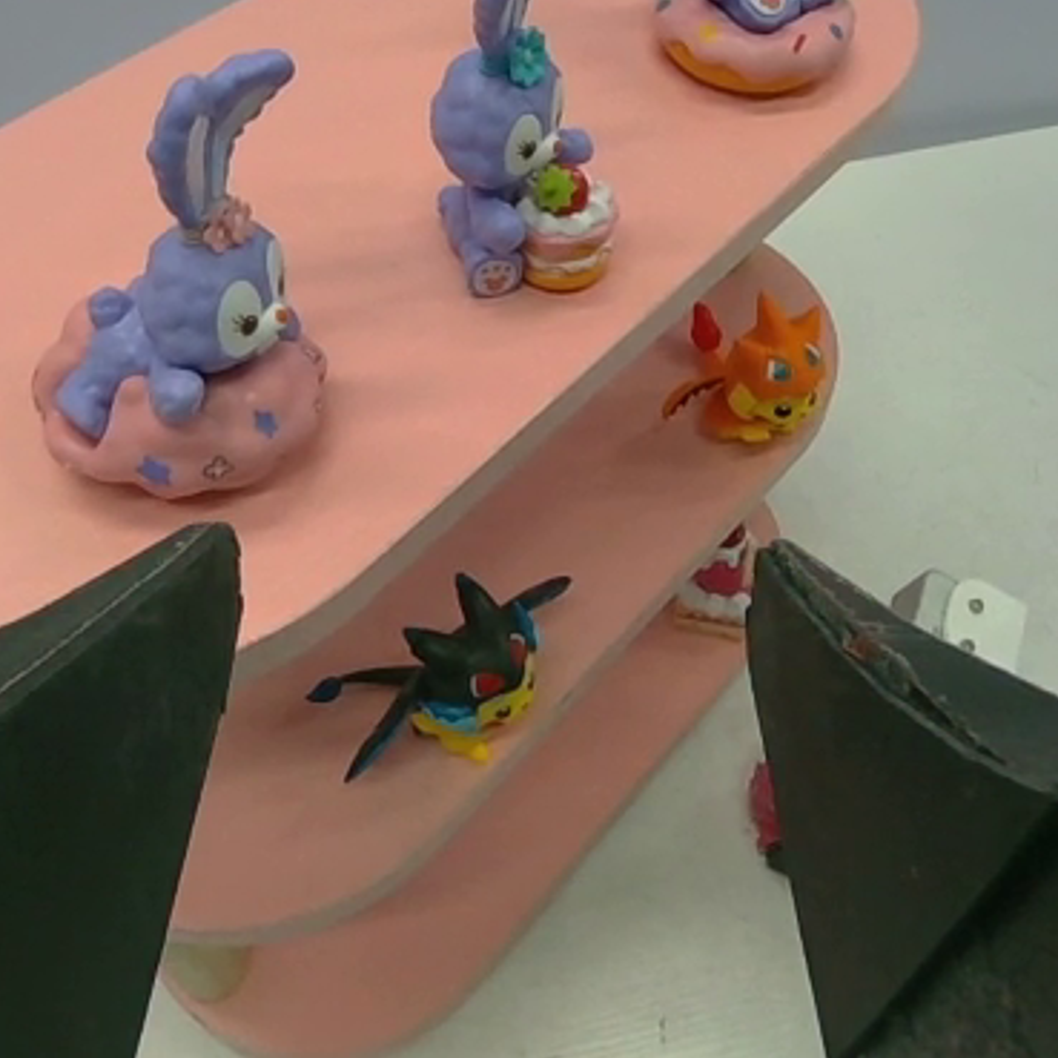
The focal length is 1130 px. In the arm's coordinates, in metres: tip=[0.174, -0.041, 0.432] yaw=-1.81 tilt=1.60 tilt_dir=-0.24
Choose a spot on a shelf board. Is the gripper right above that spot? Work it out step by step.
Shelf board: at (339, 996)
Where the gripper would land: (513, 800)
Offset right in the picture ~ -0.088 m
Offset up in the picture ~ 0.044 m (measured in the arm's xy plane; from this camera angle, the point appears below the landing spot)
Picture right, in the arm's axes = (cos(yaw), sin(yaw)) = (cos(-1.81), sin(-1.81)) = (-0.237, -0.972)
Picture up, in the arm's axes = (-sin(yaw), cos(yaw)) = (0.972, -0.237)
Move = offset right * picture right + offset up * picture up = -0.088 * (-0.237, -0.972) + 0.044 * (0.972, -0.237) = (0.064, 0.075) m
Goal = tip + move = (0.174, -0.041) + (0.064, 0.075) = (0.238, 0.034) m
Distance to move = sqrt(0.064**2 + 0.075**2) = 0.099 m
Lined up (within 0.02 m)? 0.099 >= 0.02, so no
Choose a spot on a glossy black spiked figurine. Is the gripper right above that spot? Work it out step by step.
Glossy black spiked figurine: at (465, 686)
Where the gripper would land: (513, 800)
Offset right in the picture ~ -0.020 m
Offset up in the picture ~ 0.077 m
Picture right, in the arm's axes = (cos(yaw), sin(yaw)) = (cos(-1.81), sin(-1.81)) = (-0.237, -0.972)
Picture up, in the arm's axes = (-sin(yaw), cos(yaw)) = (0.972, -0.237)
Move = offset right * picture right + offset up * picture up = -0.020 * (-0.237, -0.972) + 0.077 * (0.972, -0.237) = (0.080, 0.001) m
Goal = tip + move = (0.174, -0.041) + (0.080, 0.001) = (0.254, -0.040) m
Distance to move = sqrt(0.080**2 + 0.001**2) = 0.080 m
Lined up (within 0.02 m)? 0.080 >= 0.02, so no
